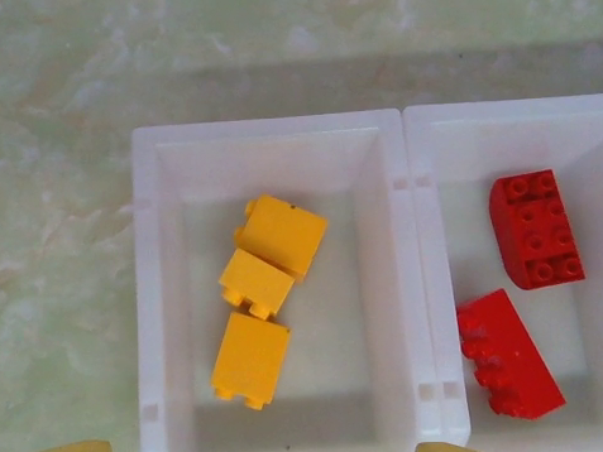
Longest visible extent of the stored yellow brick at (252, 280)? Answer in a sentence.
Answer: The actual length of the stored yellow brick at (252, 280) is close to 3.1 cm.
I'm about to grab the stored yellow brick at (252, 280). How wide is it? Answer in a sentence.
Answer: The width across the stored yellow brick at (252, 280) works out to 2.1 cm.
